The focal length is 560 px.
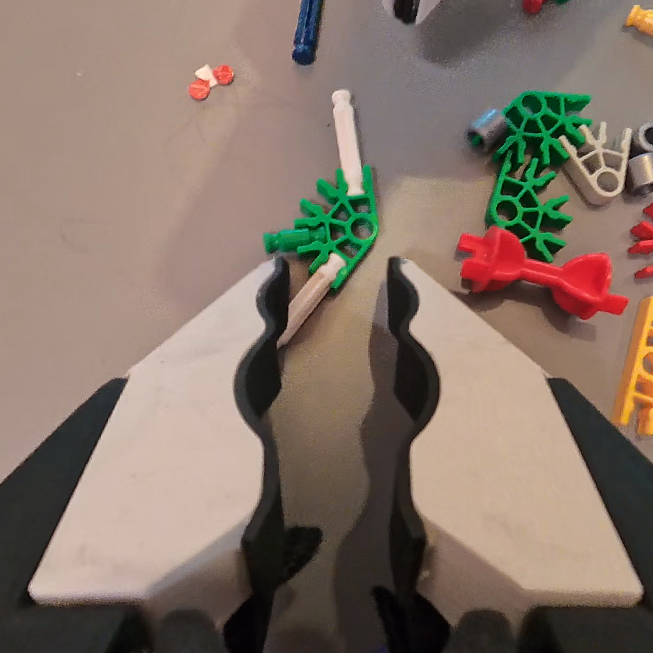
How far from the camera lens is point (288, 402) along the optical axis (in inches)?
6.01

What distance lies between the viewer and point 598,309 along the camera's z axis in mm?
145

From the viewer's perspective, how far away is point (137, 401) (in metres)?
0.090

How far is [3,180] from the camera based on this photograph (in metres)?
0.163

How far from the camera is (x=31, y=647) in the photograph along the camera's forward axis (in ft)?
0.192

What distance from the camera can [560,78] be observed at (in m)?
0.174

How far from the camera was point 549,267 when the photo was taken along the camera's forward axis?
14.9cm

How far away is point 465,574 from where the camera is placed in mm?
66
